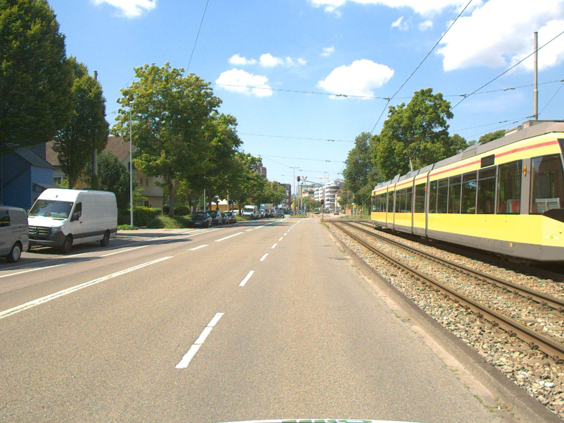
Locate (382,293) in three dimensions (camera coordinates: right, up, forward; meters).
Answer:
(1.98, -1.53, 11.14)

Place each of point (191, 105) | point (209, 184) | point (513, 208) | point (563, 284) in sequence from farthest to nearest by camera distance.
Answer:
1. point (209, 184)
2. point (191, 105)
3. point (513, 208)
4. point (563, 284)

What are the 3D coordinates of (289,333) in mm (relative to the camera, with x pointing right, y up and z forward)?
(101, -1470, 7208)

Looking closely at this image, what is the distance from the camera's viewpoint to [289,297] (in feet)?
33.4

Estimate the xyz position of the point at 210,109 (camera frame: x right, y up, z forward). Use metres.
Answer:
(-7.09, 9.76, 56.96)

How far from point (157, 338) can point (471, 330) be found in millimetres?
3993

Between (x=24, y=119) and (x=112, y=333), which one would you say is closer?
(x=112, y=333)

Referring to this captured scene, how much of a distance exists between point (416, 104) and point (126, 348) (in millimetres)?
72441

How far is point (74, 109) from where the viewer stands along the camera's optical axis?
100 ft

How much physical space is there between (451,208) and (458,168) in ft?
5.01

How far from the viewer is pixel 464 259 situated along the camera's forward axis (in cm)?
1793

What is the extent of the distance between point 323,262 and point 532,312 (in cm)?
904

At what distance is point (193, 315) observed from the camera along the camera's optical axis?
8.45 m

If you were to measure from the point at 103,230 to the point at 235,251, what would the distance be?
32.8ft

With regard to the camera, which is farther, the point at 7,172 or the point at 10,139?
the point at 7,172

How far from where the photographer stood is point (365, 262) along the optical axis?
632 inches

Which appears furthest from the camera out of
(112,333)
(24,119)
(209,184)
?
(209,184)

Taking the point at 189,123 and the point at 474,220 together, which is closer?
the point at 474,220

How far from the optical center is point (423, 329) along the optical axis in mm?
7643

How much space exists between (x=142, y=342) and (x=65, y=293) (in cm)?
434

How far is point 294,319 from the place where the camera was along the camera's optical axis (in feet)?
26.7

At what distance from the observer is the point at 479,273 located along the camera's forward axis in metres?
13.6

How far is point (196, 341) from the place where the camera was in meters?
6.71
